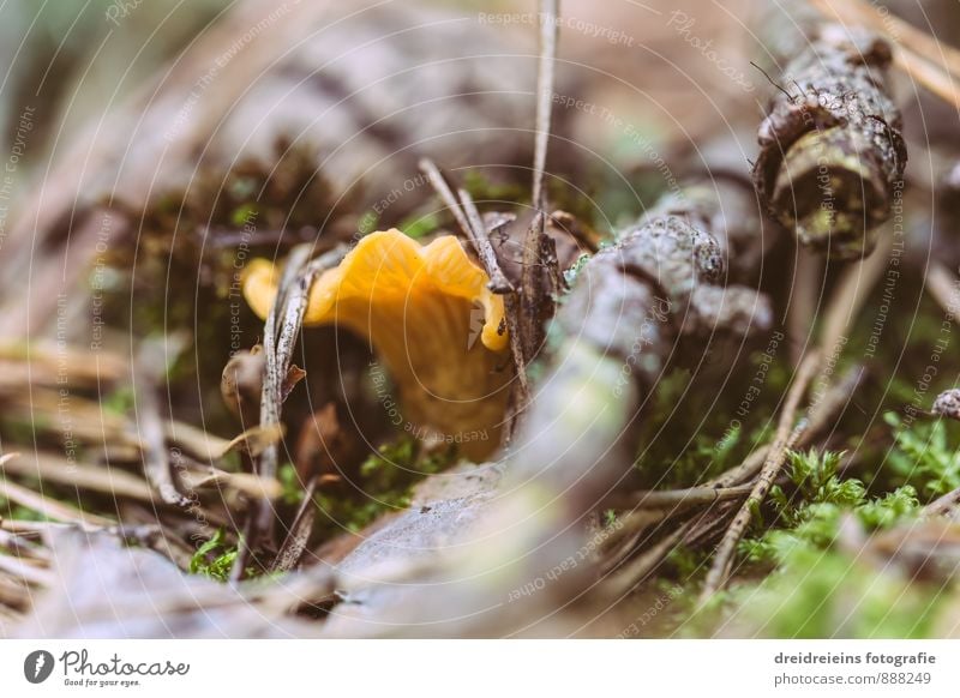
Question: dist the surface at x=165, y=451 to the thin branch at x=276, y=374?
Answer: 23 millimetres.

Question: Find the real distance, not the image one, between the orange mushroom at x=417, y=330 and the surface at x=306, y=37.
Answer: 58 millimetres.

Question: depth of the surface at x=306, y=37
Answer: 153 millimetres.

